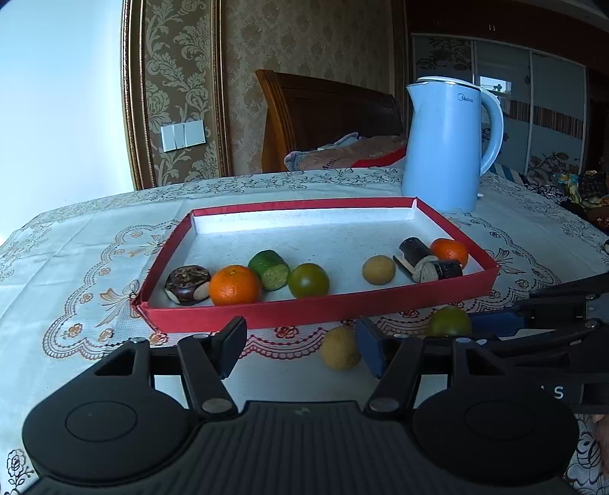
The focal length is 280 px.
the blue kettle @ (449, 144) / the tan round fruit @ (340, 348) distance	0.4 m
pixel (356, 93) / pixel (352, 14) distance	0.7 m
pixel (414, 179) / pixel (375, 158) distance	0.9 m
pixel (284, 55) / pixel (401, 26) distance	2.2 m
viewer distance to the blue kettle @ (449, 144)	0.4 m
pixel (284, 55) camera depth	1.2 m
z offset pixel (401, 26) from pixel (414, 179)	1.8 m
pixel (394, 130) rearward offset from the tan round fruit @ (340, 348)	2.2 m
